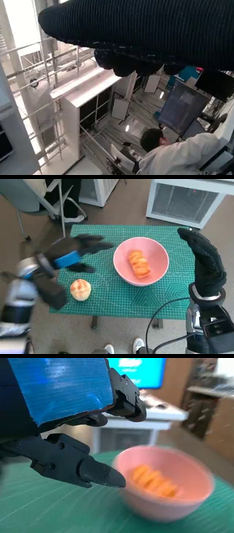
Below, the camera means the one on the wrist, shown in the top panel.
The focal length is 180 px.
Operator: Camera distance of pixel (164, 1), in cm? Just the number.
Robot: 6.0
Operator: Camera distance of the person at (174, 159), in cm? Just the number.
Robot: 95.1
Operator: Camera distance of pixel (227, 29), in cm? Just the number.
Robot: 5.1
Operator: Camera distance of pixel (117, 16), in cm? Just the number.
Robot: 6.8
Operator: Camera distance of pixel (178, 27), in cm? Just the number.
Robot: 5.9
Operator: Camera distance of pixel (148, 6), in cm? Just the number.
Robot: 6.2
